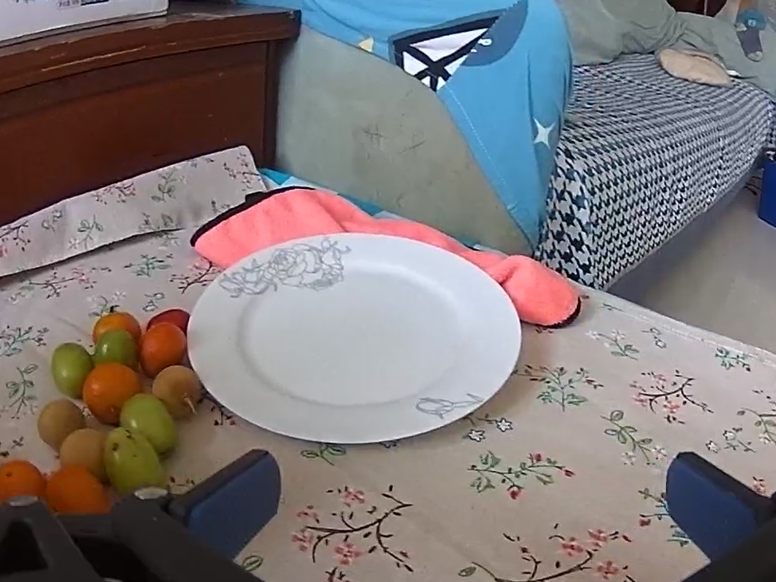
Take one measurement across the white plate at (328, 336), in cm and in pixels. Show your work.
Real size ≈ 20.1 cm
Edge pixels: (188, 338), (520, 338)
Size in the image = 520 - 188 = 332 px
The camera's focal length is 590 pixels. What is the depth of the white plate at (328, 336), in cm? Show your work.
Depth = focal length · real size / size in the image = 590 · 20.1 / 332 = 35.7 cm
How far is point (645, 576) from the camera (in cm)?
24.9
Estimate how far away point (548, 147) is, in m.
0.493
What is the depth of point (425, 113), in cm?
51.1
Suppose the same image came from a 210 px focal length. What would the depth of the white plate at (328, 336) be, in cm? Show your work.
Depth = focal length · real size / size in the image = 210 · 20.1 / 332 = 12.7 cm
